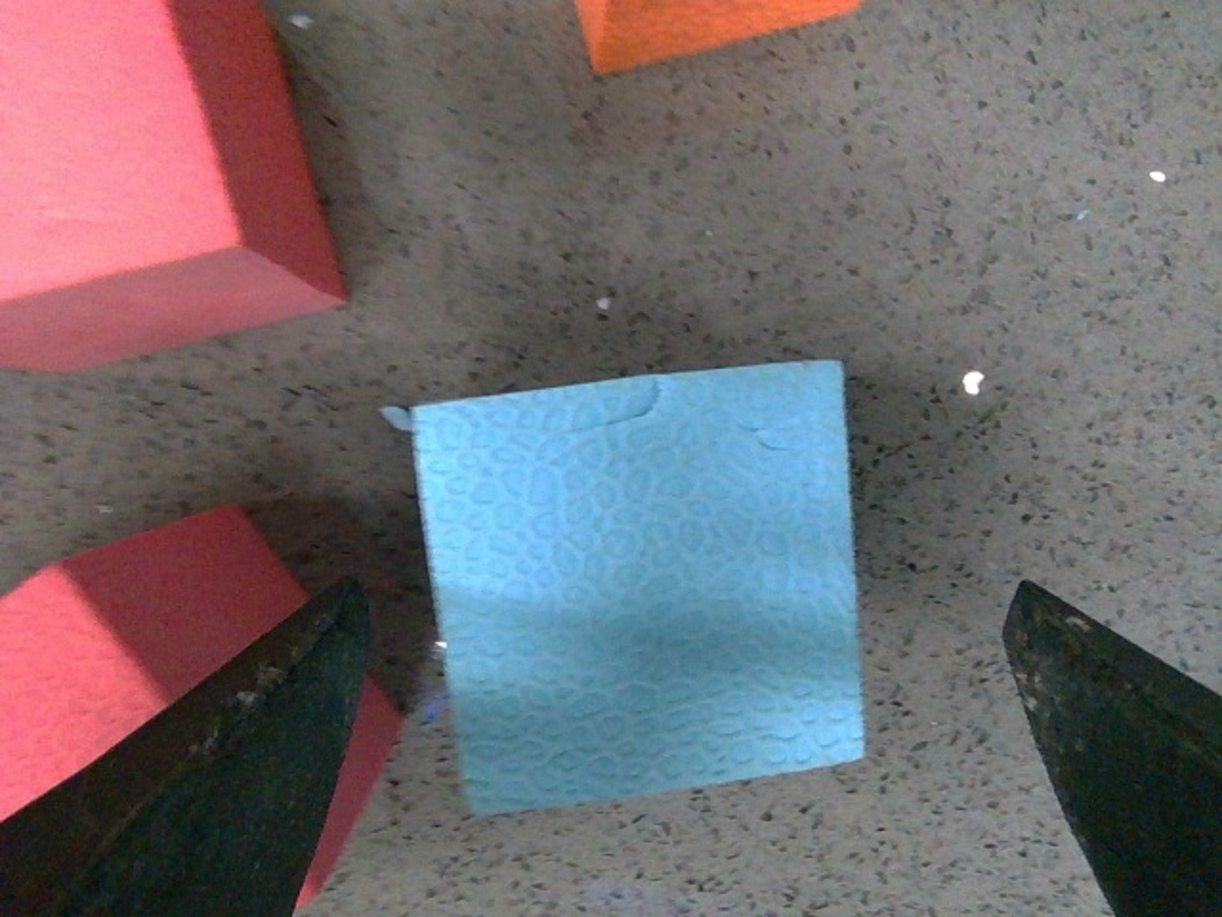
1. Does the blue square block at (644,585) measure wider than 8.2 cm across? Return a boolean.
false
